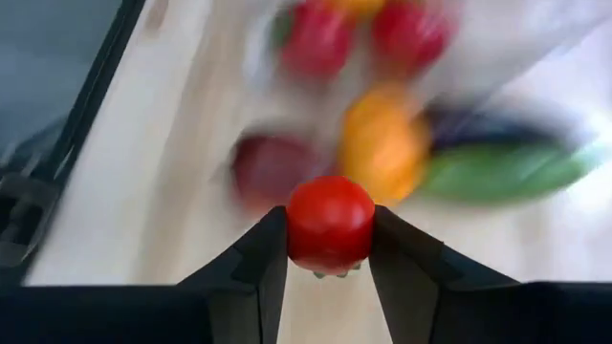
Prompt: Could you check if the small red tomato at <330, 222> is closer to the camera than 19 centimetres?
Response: Yes

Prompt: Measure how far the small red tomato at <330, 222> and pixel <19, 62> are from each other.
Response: 32.1 centimetres

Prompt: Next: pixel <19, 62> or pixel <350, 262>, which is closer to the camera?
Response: Pixel <350, 262>

